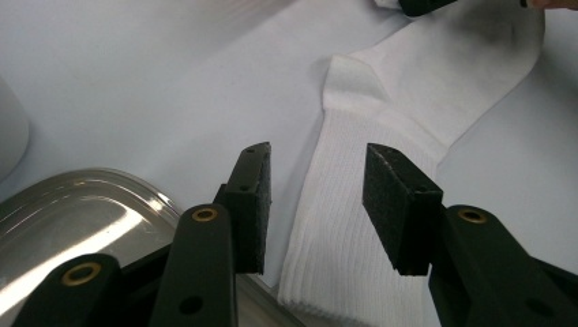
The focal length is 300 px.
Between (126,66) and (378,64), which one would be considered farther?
(378,64)

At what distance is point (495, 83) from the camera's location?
213 millimetres

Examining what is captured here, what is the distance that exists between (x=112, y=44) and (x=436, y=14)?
222mm

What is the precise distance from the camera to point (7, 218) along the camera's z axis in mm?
108

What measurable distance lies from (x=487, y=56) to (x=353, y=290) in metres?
0.20

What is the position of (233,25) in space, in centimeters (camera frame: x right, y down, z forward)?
(-3.2, -8.1, 17.1)

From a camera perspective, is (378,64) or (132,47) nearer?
(132,47)

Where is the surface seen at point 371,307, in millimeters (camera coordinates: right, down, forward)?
(37, 65, 134)

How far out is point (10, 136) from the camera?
0.348 ft

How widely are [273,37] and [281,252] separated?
12.3cm

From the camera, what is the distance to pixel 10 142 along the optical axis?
107 millimetres

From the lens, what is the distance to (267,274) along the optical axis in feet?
0.42

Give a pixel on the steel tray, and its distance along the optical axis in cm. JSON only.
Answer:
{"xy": [82, 218], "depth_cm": 11.5}

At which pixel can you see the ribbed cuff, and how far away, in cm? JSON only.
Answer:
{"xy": [341, 225], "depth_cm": 14.4}

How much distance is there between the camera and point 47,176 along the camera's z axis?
0.12 metres

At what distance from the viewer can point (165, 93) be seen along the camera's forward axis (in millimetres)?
145

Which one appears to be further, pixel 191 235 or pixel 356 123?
pixel 356 123

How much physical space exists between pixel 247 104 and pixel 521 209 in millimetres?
174

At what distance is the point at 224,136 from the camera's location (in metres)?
0.14
